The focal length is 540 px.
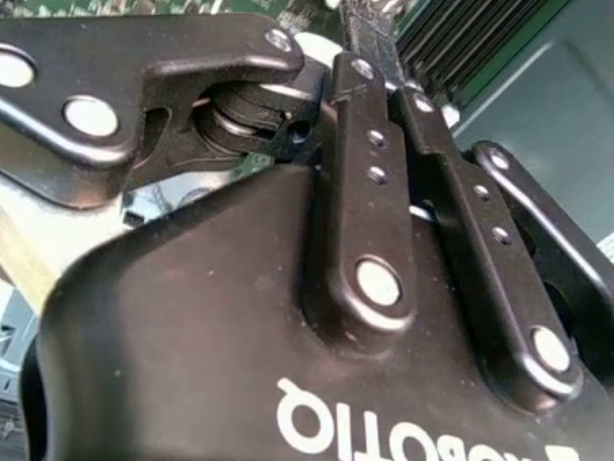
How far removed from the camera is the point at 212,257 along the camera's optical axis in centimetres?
7.6

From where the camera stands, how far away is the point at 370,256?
0.08 metres

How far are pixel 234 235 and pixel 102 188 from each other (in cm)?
2.2

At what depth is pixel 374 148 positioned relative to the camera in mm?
105

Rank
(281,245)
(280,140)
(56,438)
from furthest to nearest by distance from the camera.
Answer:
(280,140) → (281,245) → (56,438)

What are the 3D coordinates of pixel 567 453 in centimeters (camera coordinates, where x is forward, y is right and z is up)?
(8.3, 3.9, -3.4)

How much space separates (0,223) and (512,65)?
19.2 cm

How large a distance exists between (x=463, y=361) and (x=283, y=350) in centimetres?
3.2

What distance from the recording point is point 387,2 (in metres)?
0.19

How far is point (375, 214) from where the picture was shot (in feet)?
0.29

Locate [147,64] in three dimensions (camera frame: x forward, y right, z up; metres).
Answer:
(0.097, -0.029, 0.030)

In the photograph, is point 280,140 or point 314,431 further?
point 280,140

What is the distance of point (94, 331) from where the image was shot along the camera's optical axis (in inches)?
2.49

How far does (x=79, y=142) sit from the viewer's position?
77 mm

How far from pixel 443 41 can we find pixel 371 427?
0.557 ft

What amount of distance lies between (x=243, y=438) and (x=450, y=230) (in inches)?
2.40

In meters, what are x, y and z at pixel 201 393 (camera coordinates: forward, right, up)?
(0.062, -0.012, -0.019)

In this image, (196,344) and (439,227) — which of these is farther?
(439,227)

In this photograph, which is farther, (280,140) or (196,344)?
(280,140)

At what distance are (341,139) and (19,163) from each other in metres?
0.06

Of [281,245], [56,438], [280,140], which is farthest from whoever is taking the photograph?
[280,140]

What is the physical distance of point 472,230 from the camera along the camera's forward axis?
100 mm

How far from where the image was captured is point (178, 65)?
0.333ft
